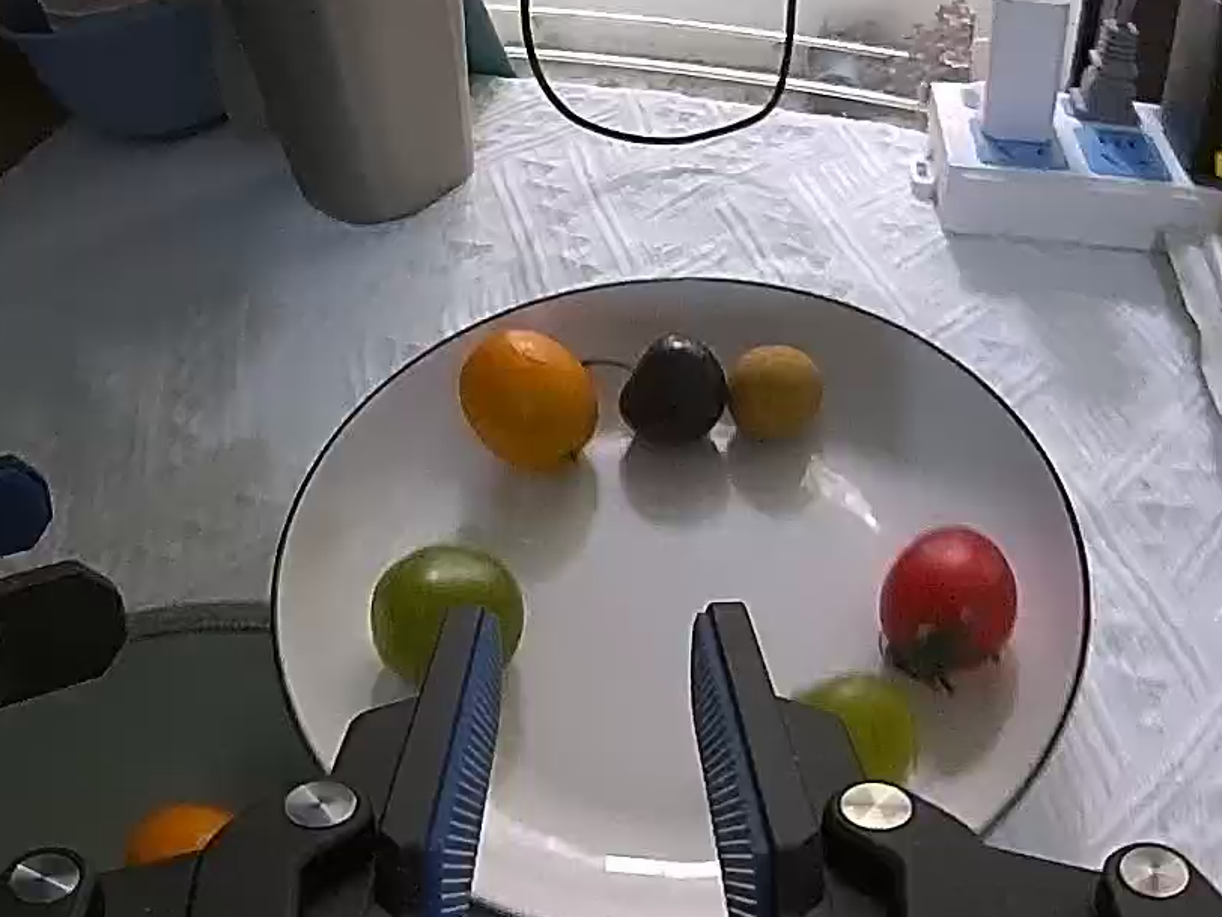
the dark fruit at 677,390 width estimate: 0.025 m
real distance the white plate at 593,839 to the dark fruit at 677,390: 0.110 m
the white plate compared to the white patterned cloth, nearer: The white plate
